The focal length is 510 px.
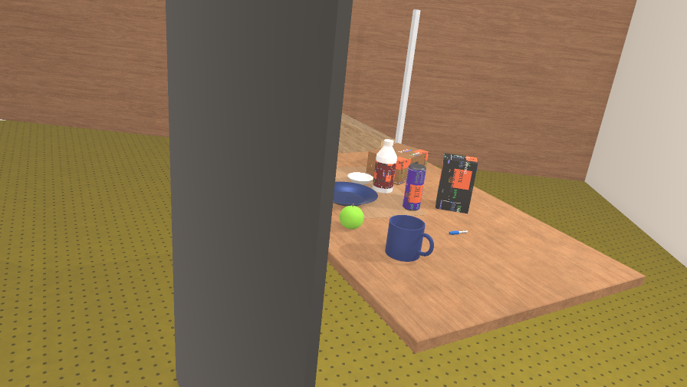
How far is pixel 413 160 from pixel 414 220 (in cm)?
52.0

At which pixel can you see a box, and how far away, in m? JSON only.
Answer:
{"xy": [456, 183], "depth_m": 1.515}

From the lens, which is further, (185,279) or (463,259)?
(185,279)

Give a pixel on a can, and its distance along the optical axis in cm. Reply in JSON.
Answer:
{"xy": [414, 186], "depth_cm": 148.6}

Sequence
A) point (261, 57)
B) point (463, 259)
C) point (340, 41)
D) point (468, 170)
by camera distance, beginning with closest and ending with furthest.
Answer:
1. point (340, 41)
2. point (261, 57)
3. point (463, 259)
4. point (468, 170)

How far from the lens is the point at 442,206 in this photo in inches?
60.98

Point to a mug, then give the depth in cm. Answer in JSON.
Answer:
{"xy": [406, 239], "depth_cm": 120.0}

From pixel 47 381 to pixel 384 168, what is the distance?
1524 mm

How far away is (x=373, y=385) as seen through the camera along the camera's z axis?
6.864 ft

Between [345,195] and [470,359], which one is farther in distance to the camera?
[470,359]

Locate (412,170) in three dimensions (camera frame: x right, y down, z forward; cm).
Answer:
(20.1, -6.8, 147.2)

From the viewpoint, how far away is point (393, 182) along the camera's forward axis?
1.72m

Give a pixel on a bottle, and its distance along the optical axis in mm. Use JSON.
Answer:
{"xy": [385, 168], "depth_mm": 1603}

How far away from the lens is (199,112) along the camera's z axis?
1274mm

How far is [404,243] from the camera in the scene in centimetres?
120.3

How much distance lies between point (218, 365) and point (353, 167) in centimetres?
82.9

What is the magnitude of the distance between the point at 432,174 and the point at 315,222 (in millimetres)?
1193

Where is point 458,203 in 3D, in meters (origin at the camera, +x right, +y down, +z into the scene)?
(0.348, 0.031, 1.536)

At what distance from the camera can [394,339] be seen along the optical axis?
2389 mm

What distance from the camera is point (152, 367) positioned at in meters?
2.06

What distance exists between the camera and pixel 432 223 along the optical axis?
1.45 metres
